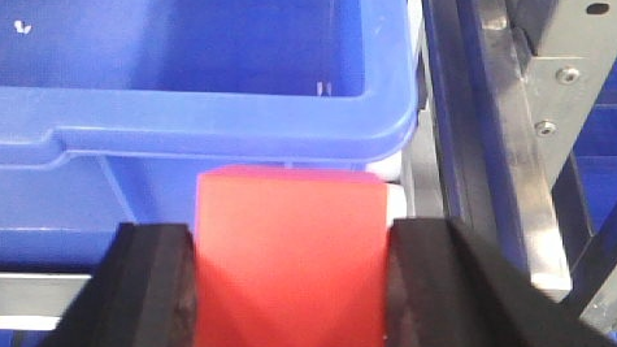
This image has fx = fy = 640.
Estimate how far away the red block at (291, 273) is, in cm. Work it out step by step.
Real size ≈ 3.1 cm
Endpoints: (197, 270), (384, 276)
Size in pixels = sqrt((384 - 197)^2 + (276 - 270)^2) = 187 px
Depth = focal length * real size / size in pixels = 640 * 3.1 / 187 = 10.6 cm
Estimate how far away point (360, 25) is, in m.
0.237
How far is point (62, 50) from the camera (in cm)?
44.3
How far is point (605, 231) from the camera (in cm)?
51.9
